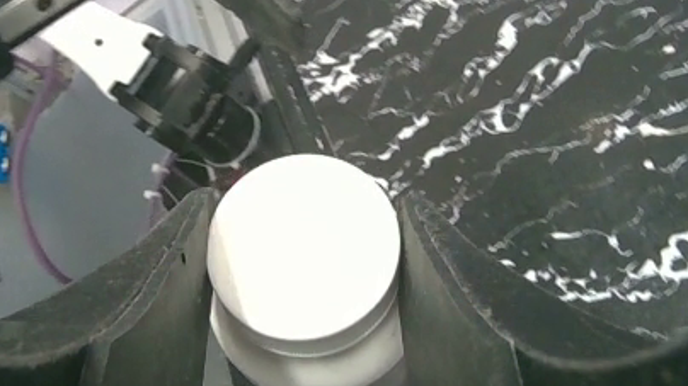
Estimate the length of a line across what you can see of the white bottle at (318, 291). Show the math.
Actual size ≈ 3.5 cm
Edge pixels: (214, 296), (396, 289)
Size in pixels = sqrt((396 - 214)^2 + (296 - 289)^2) = 182 px
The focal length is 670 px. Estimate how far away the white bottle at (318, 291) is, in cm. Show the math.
Depth = focal length * actual size / size in pixels = 670 * 3.5 / 182 = 12.9 cm
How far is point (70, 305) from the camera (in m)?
0.084
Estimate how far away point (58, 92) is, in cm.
85.9
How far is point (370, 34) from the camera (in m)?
0.629
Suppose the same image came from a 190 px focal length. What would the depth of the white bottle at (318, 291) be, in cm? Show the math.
Depth = focal length * actual size / size in pixels = 190 * 3.5 / 182 = 3.7 cm
